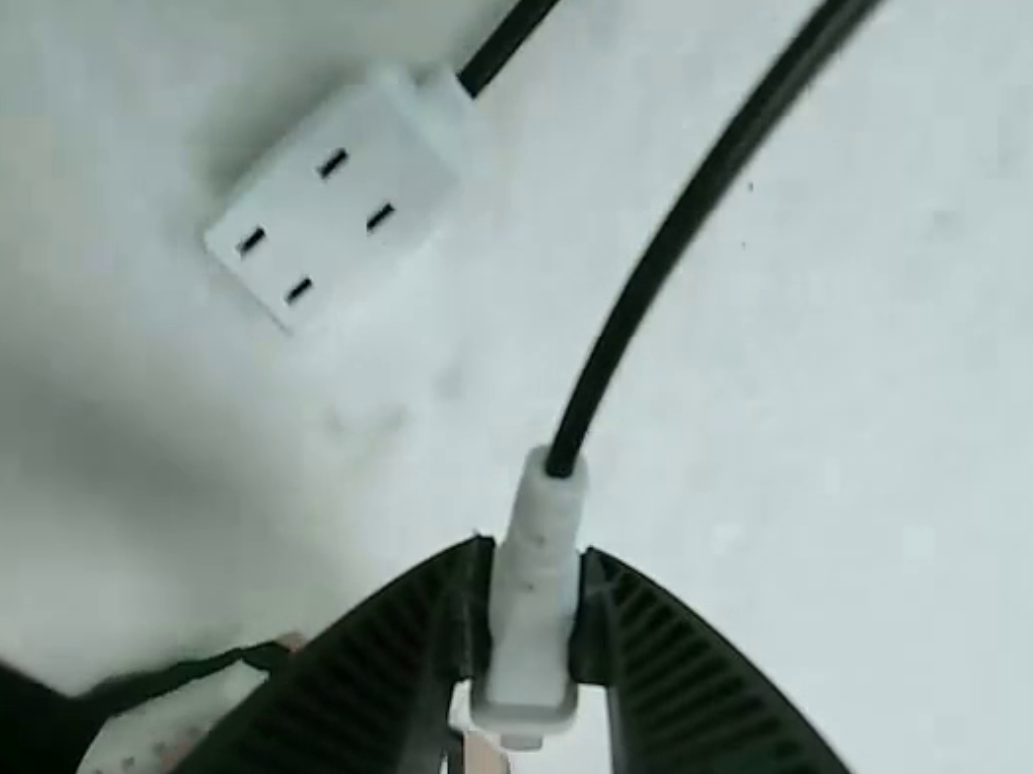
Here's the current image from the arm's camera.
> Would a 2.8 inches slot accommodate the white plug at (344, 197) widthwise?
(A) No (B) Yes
B
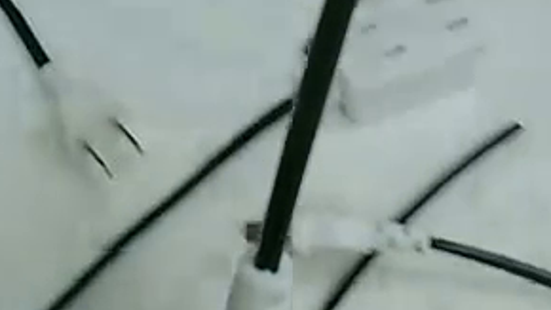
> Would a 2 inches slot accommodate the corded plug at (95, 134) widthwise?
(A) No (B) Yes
B
